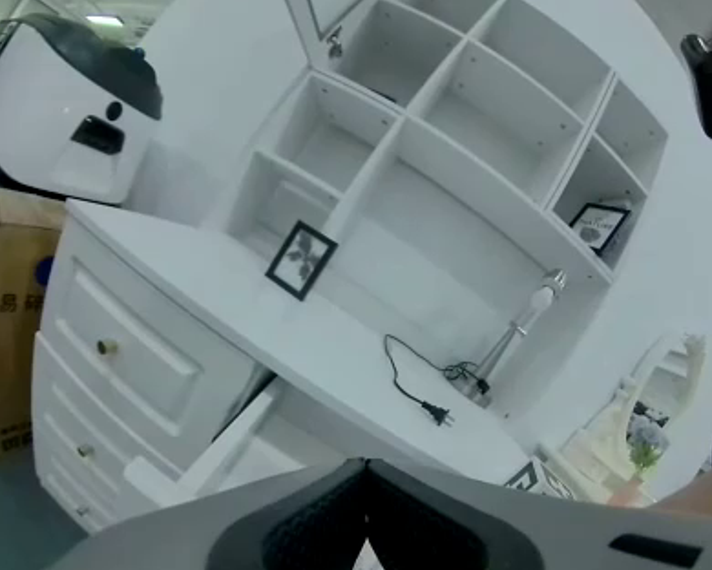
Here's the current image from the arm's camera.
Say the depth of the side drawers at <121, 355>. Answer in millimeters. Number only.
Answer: 299
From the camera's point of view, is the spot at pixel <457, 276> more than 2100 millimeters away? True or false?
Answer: False.
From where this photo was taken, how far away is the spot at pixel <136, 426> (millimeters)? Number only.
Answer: 300
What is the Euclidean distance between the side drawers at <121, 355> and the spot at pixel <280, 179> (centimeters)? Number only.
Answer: 70.6
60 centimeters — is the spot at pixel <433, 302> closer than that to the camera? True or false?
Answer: False.
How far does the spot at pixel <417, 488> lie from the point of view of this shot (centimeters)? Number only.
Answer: 7.2
